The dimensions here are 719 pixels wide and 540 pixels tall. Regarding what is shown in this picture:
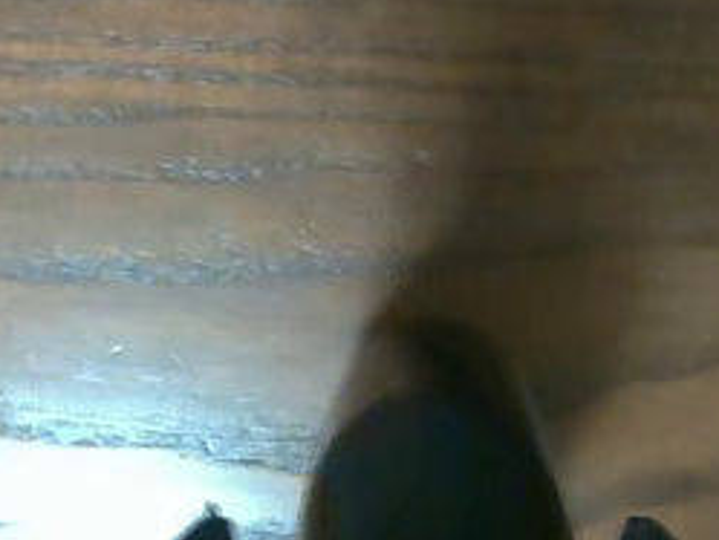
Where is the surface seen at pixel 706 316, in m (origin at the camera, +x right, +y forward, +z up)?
(0.063, 0.167, -0.008)

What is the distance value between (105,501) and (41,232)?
0.050 m

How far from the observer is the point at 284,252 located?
168mm

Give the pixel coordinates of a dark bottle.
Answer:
(434, 529)

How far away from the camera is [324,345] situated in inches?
6.70

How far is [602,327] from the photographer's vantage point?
6.62 inches

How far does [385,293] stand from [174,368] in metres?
0.040

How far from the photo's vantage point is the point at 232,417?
17.2 centimetres

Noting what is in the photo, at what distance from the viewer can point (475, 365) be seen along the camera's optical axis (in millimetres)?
169

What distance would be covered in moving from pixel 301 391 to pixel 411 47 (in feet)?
0.211

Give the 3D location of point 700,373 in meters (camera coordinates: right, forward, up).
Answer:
(0.063, 0.169, -0.019)

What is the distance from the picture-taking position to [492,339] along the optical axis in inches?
6.66

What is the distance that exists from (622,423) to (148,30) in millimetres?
110

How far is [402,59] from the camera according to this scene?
0.162m

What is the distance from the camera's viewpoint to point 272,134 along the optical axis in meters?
0.165
